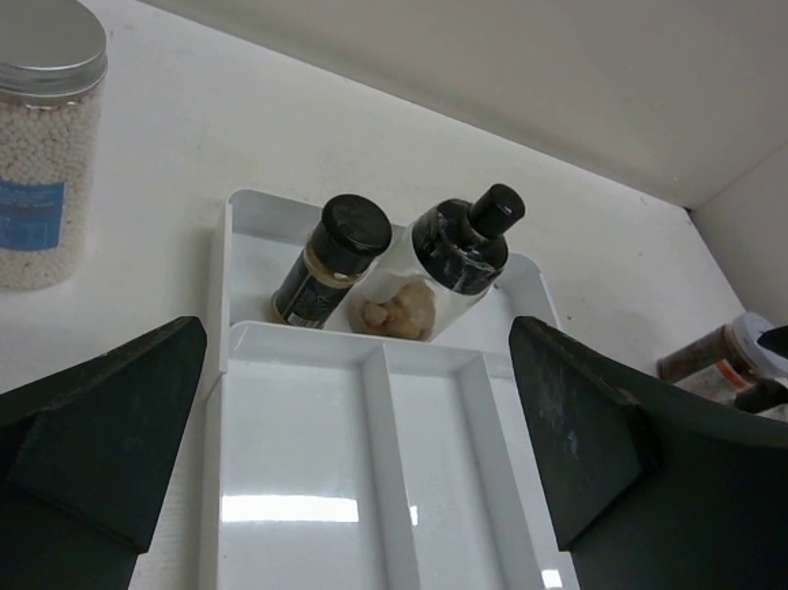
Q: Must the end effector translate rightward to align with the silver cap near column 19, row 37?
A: Nope
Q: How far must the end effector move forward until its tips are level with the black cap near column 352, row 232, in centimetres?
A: 11 cm
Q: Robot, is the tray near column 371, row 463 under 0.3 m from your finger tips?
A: Yep
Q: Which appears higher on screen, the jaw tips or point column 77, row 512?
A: The jaw tips
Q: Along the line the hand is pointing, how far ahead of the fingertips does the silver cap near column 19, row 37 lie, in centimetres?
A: 11 cm
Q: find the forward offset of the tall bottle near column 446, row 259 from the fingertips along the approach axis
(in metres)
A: 0.12 m
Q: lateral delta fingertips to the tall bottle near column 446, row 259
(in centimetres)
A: Right by 5 cm
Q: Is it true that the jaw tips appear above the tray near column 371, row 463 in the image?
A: Yep
